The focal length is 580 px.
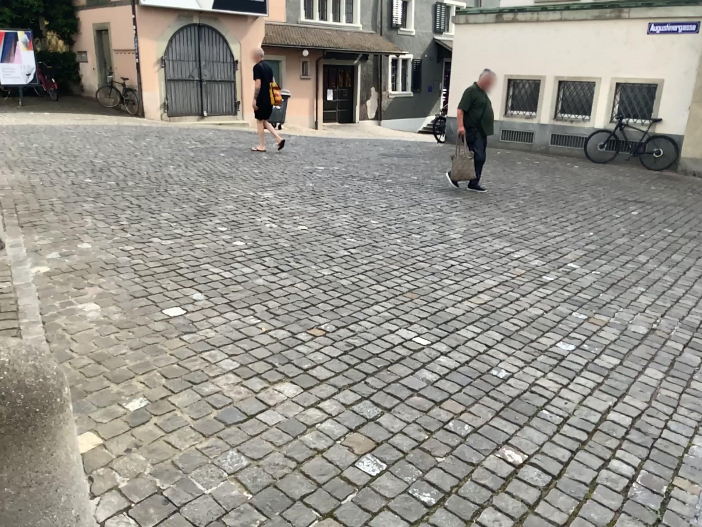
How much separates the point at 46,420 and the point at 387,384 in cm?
164

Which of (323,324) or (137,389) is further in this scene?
(323,324)

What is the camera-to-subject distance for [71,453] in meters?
1.53

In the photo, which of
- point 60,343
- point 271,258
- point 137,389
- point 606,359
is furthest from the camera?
point 271,258

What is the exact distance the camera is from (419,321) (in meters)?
3.54

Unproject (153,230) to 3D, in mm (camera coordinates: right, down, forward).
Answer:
(-1625, -282, 4934)

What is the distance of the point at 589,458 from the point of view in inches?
93.8

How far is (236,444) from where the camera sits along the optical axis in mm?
2211

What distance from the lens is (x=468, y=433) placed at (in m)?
2.45

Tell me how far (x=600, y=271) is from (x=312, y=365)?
315 cm

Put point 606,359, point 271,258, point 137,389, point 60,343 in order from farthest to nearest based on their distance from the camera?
point 271,258 > point 606,359 > point 60,343 > point 137,389

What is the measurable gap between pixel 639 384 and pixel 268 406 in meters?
1.93

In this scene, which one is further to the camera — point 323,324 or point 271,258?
point 271,258

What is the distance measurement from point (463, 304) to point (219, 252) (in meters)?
1.89

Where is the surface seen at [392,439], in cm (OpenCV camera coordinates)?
(19, 71, 236)

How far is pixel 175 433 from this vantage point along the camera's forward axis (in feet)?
7.36

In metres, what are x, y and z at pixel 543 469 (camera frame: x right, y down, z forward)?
(0.77, 0.80, 2.28)

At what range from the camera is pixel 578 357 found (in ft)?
10.8

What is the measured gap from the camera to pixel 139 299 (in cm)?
347

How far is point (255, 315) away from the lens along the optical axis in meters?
3.39

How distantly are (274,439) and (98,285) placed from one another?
195cm

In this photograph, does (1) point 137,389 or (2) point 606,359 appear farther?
(2) point 606,359

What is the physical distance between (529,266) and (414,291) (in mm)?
1380
